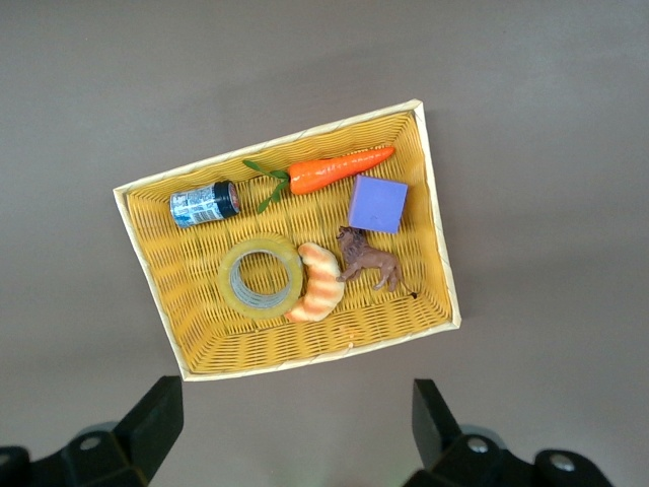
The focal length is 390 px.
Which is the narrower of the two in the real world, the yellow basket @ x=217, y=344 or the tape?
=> tape
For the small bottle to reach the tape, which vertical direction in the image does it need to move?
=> down
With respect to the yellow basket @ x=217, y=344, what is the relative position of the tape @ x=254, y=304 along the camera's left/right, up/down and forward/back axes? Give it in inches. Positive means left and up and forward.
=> (-2.5, 2.6, -2.0)
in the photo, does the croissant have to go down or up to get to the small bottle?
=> up
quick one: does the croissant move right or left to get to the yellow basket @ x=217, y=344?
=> left
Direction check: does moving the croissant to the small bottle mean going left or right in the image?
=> left
